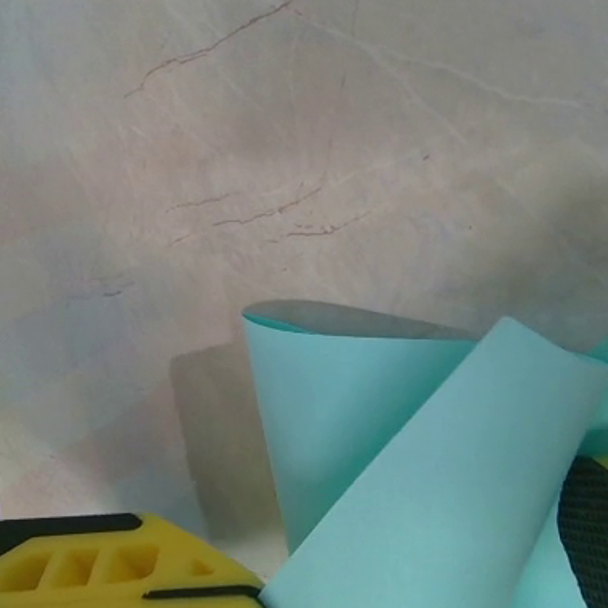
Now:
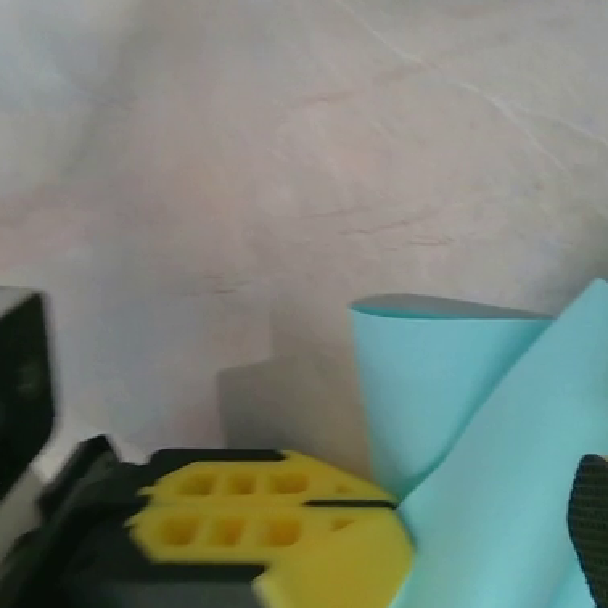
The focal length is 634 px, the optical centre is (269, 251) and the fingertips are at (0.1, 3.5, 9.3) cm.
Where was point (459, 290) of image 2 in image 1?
[350, 289]
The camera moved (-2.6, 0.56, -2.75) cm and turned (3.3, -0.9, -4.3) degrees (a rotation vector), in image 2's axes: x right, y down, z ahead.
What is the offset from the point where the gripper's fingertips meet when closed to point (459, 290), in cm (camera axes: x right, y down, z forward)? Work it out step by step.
In image 1: (350, 289)
Lens distortion: small
Without the rotation = (350, 289) rotated by (-3.3, 0.9, 4.3) degrees = (356, 332)
Disparity in x = 356 − 459 = -103 px
Pixels from centre = 356 − 269 = 87 px
Depth = (focal length × move right − pixels from centre × move ahead) ÷ disparity = (634 × (-2.6) − 87 × (-2.75)) ÷ (-103) = (-1648.4 − (-239.25)) ÷ (-103) = -1409.15 ÷ (-103) = 13.7 cm
Right of the camera = (x − centre x) × depth ÷ focal length = (459 − 269) × 13.7 ÷ 634 = 4.1 cm
Down from the camera = (y − centre y) × depth ÷ focal length = (290 − 251) × 13.7 ÷ 634 = 0.8 cm
From the fingertips = (right, down, depth) − fingertips = (4.1, 0.8, 13.7) − (0.1, 3.5, 9.3) = (4.0, -2.7, 4.4) cm
Between the fingers? no
